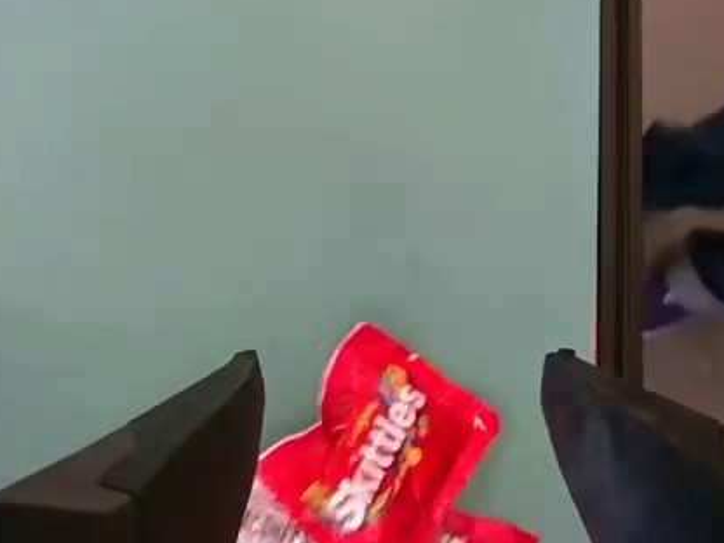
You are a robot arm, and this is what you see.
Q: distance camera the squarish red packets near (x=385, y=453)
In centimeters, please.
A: 21.4cm
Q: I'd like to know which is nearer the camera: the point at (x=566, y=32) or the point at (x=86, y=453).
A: The point at (x=86, y=453)
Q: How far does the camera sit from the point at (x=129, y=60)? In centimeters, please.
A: 23.2cm
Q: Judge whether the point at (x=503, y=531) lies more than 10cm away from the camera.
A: Yes
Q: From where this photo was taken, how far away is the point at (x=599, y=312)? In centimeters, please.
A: 24.3cm
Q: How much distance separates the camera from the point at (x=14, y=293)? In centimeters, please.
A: 21.6cm
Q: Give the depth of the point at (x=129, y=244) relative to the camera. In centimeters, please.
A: 22.4cm
